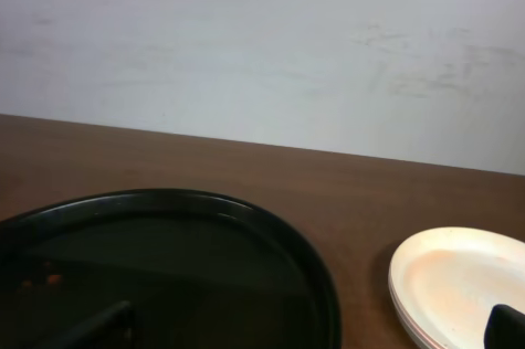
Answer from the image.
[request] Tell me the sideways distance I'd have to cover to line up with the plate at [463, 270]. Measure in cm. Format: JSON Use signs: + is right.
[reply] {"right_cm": 15.7}
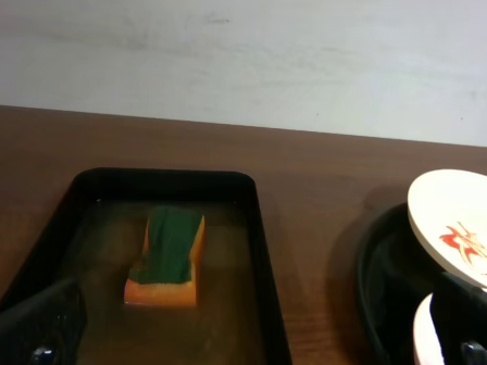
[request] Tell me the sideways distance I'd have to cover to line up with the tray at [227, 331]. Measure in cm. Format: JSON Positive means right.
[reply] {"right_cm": -2.4}
